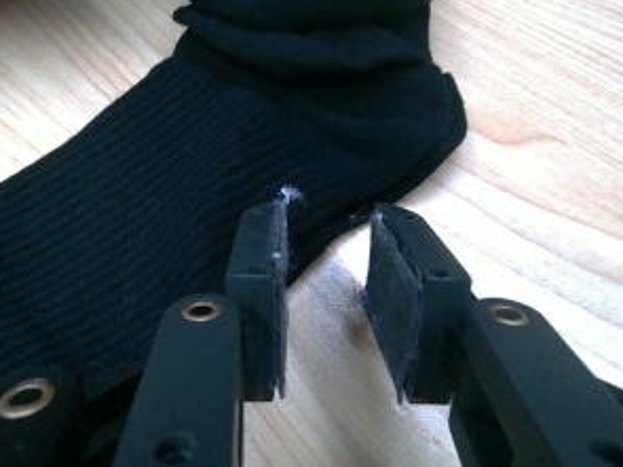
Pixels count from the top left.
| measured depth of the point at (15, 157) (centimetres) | 14 |
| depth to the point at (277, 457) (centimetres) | 10 |
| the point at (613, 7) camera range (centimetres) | 16 |
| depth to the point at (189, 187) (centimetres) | 11 |
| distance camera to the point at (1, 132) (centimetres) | 15 |
